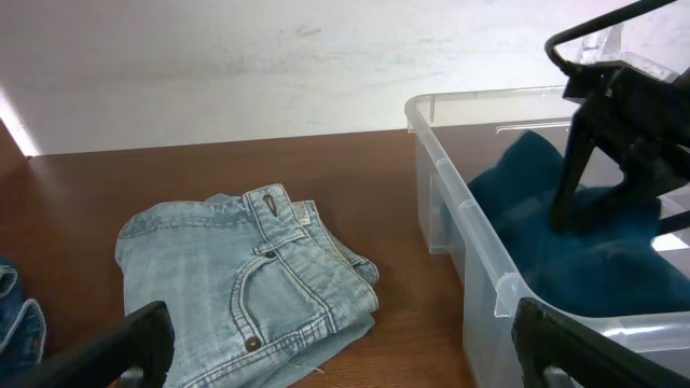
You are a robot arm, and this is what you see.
Relative to the camera, the spot at pixel 31,132 sits at a depth of 23.7 in.
Relative to the camera, the spot at pixel 588,225 sits at a depth of 9.3 in.
Relative to the camera, the spot at pixel 156,111 sits at a depth of 23.2 in.
Relative to the camera, the spot at pixel 183,108 sits at a depth of 23.2 in.
Relative to the camera, the spot at pixel 599,336 sits at a depth of 2.8 in.
